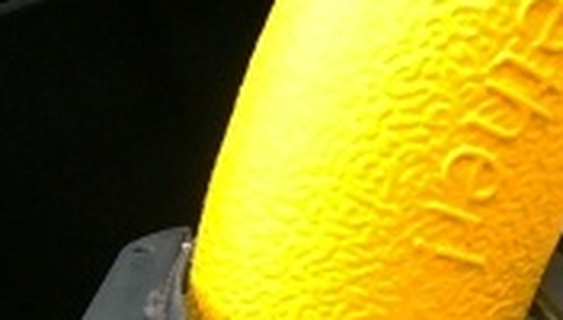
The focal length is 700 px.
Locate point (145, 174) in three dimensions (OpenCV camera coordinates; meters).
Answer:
(-0.219, 0.025, 1.127)

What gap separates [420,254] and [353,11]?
2.5 cm

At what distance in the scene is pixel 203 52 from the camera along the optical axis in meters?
1.092

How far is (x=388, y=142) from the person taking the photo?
70 mm

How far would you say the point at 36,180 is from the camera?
1.081 metres

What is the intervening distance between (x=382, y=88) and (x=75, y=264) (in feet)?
3.734

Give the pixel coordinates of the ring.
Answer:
(433,152)

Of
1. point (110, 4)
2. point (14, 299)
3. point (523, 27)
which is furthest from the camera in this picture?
point (14, 299)

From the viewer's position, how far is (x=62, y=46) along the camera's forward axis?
1027 millimetres

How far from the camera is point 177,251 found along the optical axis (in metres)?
0.097

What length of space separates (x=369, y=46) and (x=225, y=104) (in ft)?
3.502

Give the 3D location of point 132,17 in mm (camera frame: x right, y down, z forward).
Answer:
(-217, -204, 1043)

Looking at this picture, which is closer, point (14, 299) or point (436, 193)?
point (436, 193)

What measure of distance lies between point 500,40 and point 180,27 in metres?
1.033

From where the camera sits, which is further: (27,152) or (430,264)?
(27,152)

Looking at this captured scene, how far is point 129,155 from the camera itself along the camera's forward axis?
110.9 centimetres

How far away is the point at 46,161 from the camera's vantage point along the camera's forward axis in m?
1.076

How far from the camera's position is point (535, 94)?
70 millimetres
